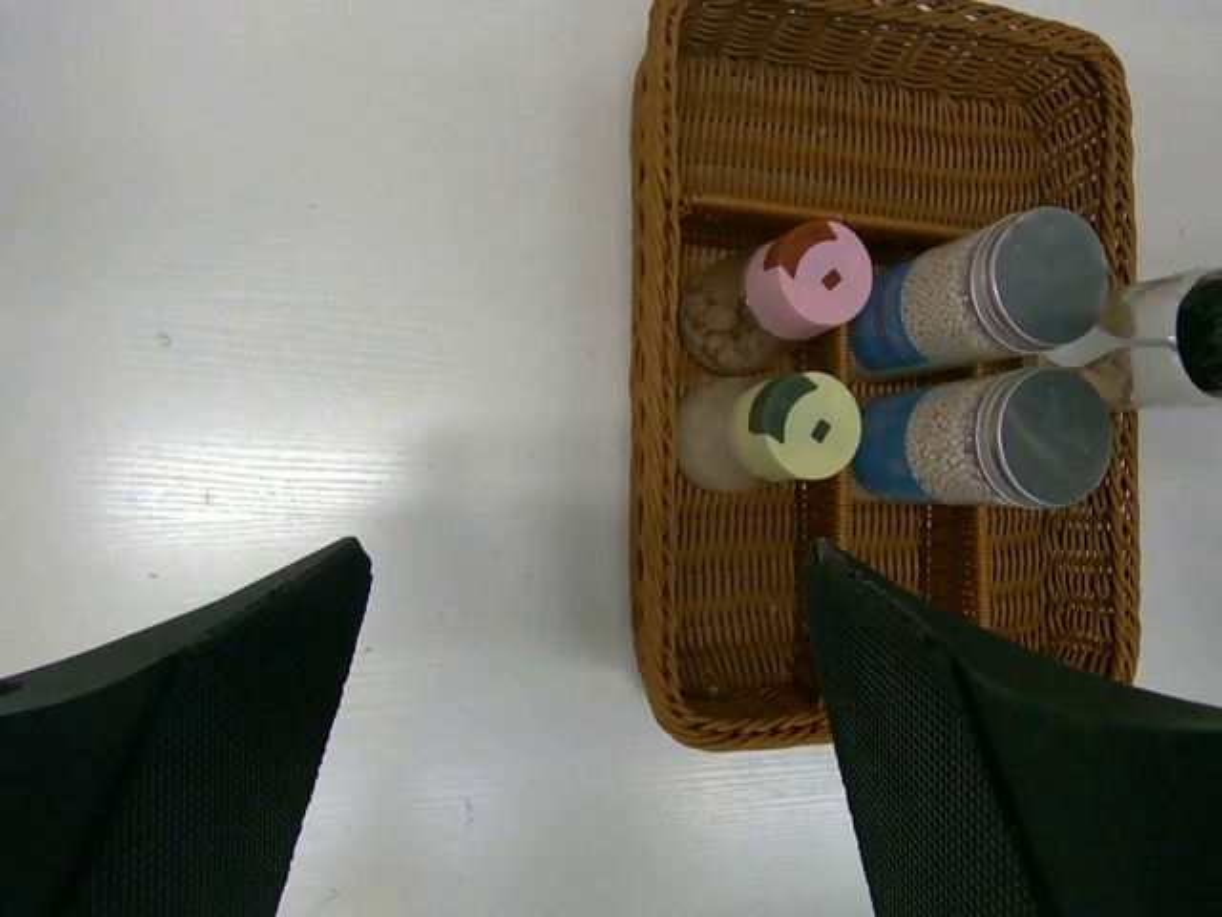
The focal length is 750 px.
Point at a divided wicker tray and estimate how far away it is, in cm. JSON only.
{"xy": [913, 123], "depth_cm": 46.0}
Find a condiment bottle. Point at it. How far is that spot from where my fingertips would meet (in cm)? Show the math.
Where the fingertips would meet: at (580, 549), depth: about 14.9 cm
Condiment bottle: at (770, 297), depth: about 33.0 cm
Ahead = object depth - fingertip depth = 33.0 - 14.9 = 18.1 cm
Right of the fingertips: about 7.6 cm
Down from the fingertips: about -9.1 cm
Straight-line distance = sqrt(ahead^2 + right^2 + down^2) = sqrt(18.1^2 + 7.6^2 + (-9.1)^2) = 21.6 cm
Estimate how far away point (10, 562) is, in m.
0.348
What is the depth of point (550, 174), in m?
0.415
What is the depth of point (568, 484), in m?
0.413
